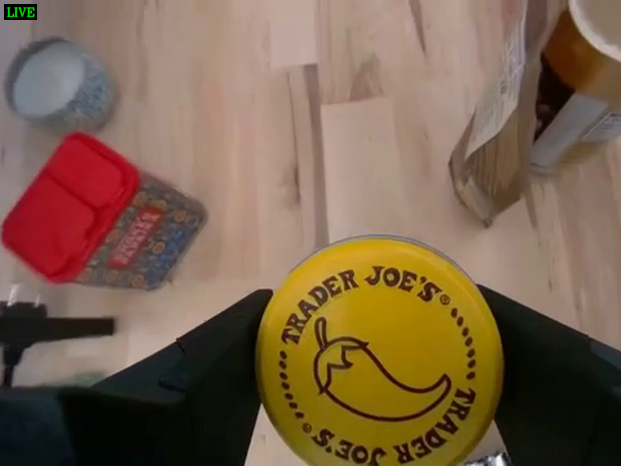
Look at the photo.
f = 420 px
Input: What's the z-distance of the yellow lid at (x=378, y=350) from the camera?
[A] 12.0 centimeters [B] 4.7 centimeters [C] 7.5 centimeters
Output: C
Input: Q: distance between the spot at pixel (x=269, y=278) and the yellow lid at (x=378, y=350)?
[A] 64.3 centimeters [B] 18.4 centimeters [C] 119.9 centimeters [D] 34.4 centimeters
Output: B
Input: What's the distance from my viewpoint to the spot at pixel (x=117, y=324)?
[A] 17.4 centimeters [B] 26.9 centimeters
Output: B
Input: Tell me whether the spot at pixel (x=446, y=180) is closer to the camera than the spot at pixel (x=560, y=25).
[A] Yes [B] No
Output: B
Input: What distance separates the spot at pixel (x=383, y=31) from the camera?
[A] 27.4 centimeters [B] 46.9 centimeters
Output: A
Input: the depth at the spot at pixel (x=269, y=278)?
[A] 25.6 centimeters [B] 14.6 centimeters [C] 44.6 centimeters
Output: A
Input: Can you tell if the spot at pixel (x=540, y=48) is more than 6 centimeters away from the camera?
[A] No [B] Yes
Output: B
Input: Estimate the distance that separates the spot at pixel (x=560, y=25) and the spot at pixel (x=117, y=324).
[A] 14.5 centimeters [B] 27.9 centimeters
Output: B
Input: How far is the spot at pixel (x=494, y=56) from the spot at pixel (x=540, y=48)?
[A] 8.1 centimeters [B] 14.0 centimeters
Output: B
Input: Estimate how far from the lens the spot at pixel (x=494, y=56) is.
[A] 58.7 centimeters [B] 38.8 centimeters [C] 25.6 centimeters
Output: C
